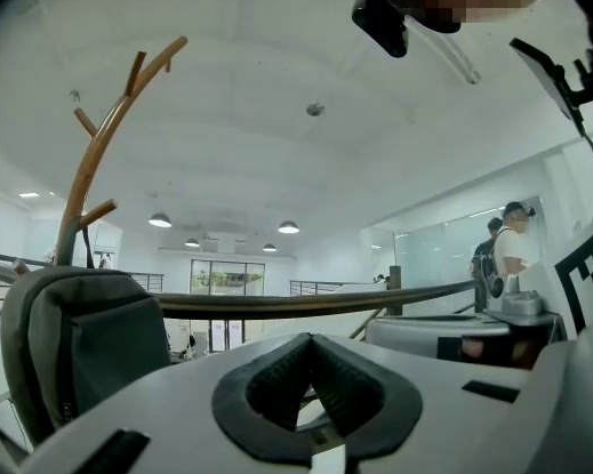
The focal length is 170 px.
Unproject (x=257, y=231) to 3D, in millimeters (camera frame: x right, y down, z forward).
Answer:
(-1494, -228, 6606)

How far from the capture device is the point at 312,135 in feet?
9.880

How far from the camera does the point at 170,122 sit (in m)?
2.496

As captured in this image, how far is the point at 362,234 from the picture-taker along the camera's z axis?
12.598 ft

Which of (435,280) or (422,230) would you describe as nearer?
(435,280)

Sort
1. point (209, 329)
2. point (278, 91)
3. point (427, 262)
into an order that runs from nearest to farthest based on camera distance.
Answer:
point (278, 91)
point (427, 262)
point (209, 329)

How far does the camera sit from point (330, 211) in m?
4.626

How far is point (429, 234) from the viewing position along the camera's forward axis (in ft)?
11.791

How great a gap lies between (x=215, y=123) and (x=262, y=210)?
3.444 m

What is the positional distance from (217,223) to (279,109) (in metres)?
4.769

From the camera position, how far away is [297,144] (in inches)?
128.06

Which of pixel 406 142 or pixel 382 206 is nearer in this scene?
pixel 406 142

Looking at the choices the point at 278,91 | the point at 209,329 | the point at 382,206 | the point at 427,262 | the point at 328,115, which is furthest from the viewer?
the point at 209,329

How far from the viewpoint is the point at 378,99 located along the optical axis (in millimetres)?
2098

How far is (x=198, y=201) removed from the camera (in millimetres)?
5108

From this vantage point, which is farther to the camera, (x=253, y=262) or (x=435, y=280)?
(x=253, y=262)

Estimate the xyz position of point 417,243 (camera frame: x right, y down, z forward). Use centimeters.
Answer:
(312.0, 14.1, 387.2)

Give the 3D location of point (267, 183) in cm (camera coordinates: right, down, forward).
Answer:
(-76.9, -144.3, 455.1)

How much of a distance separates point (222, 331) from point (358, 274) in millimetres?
6559

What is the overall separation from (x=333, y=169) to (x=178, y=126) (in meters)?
3.365

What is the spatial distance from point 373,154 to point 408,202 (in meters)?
1.331

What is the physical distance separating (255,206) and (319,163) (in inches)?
108.30

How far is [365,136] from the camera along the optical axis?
289.8 cm
